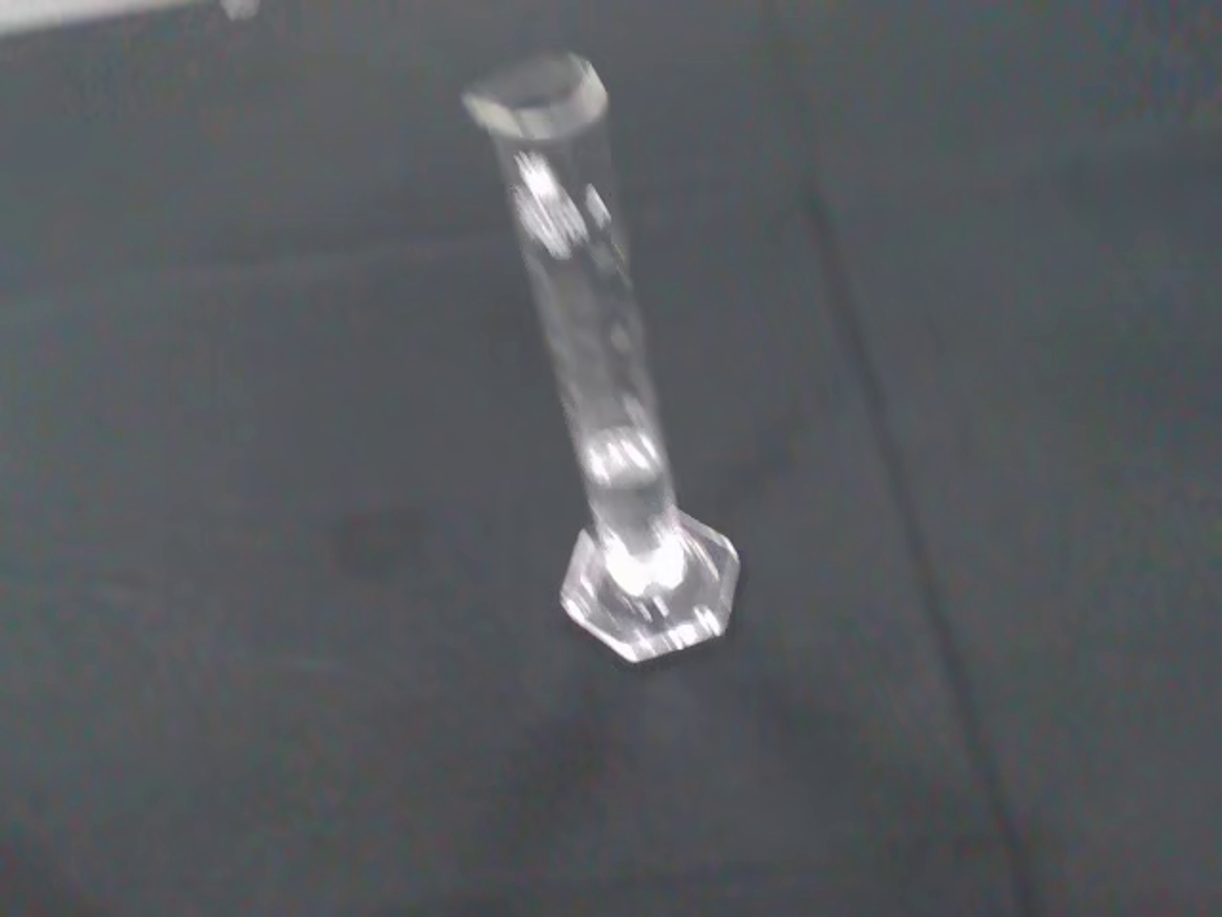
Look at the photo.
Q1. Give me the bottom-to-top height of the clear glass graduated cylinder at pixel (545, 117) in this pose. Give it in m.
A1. around 0.195 m

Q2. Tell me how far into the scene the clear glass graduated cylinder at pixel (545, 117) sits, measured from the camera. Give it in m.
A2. around 0.267 m

